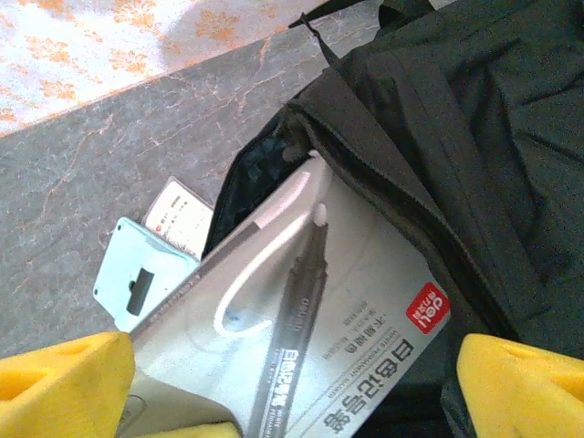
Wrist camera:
The white card seen at x=180, y=219 to the spot at x=181, y=332, how far? I need it in metres. A rough figure will do. 0.34 m
Guess how far the spot at x=509, y=227 is from the lens. I need it in metres. A rough figure will do. 0.22 m
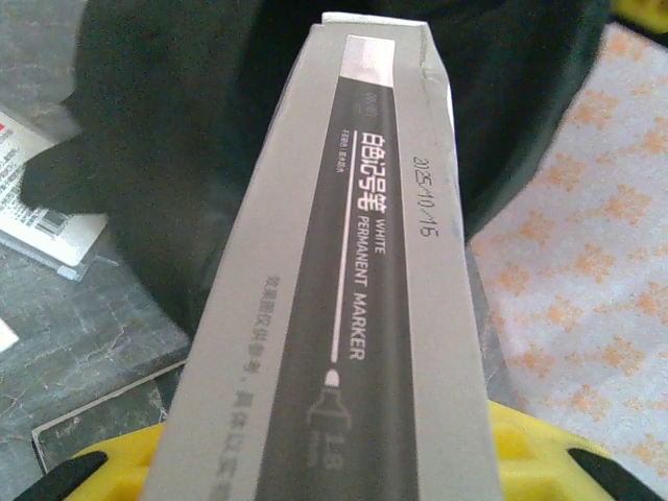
The long grey cardboard box seen at x=344, y=293 to the spot at x=400, y=289, how far? I need it in metres. A rough figure will do. 0.01 m
Guess how far the long grey cardboard box seen at x=344, y=293 is from the lens. I need it in metres. A rough figure will do. 0.07 m
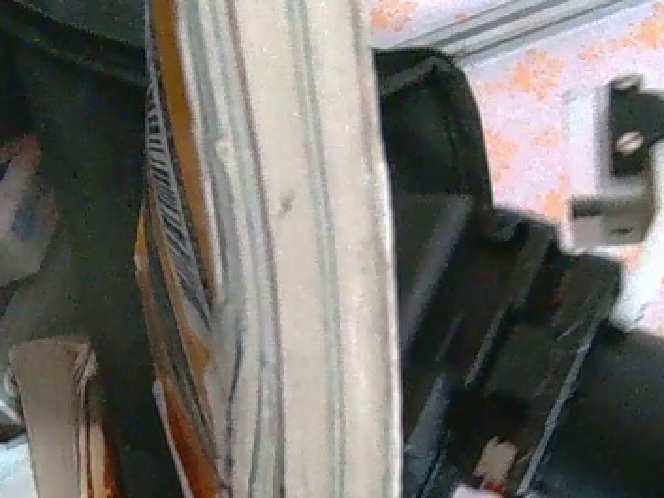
The green book seen at x=305, y=342 to the spot at x=648, y=352, how far? I need it in metres. A rough figure will do. 0.17 m
Guess how far the green book seen at x=305, y=342 is from the lens. I need it in metres. A rough figure will do. 0.05 m
